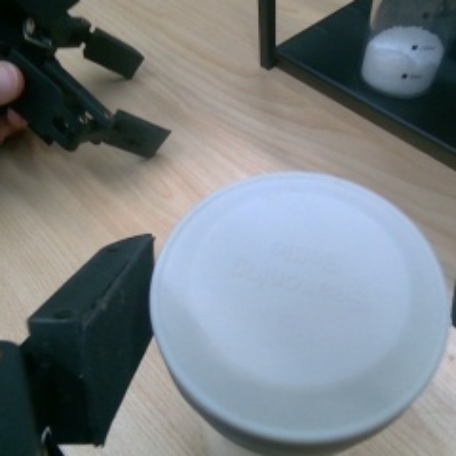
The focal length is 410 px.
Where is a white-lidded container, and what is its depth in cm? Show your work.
Pixel: (299, 314)
Edge pixels: (171, 374), (430, 245)
Size in pixels = √((430 - 171)² + (374 - 245)²) = 289 px
True size ≈ 5.2 cm
Distance from the camera = focal length · true size / size in pixels = 410 · 5.2 / 289 = 7.4 cm
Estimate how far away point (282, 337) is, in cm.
7.0
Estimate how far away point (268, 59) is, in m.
0.32
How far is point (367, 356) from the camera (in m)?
0.07
